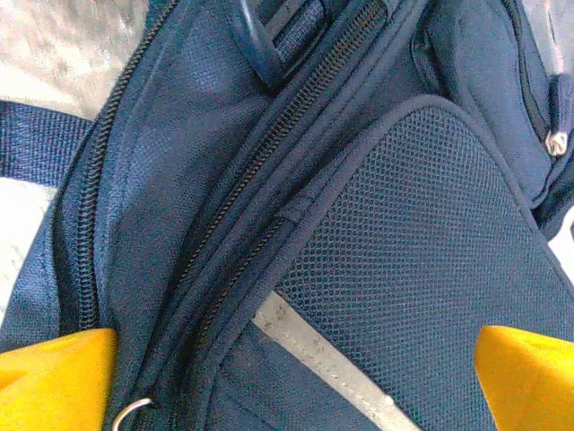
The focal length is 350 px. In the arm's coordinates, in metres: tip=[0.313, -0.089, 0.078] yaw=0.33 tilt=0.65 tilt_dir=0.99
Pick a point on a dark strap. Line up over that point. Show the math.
Dark strap: at (40, 138)
Spot straight below the gripper: (276, 333)
Offset right in the picture ≈ -0.059 m
Offset up in the picture ≈ 0.058 m
Picture right, in the arm's axes = (cos(yaw), sin(yaw)) = (cos(0.33), sin(0.33)) = (0.946, 0.324)
Picture up, in the arm's axes = (-sin(yaw), cos(yaw)) = (-0.324, 0.946)
Move = offset right × picture right + offset up × picture up = -0.059 × (0.946, 0.324) + 0.058 × (-0.324, 0.946) = (-0.075, 0.036) m
Goal = tip + move = (0.313, -0.089) + (-0.075, 0.036) = (0.238, -0.053) m
Distance to move = √((-0.075)² + 0.036²) = 0.083 m
Lined up already (within 0.02 m)? 0.083 ≥ 0.02, so no
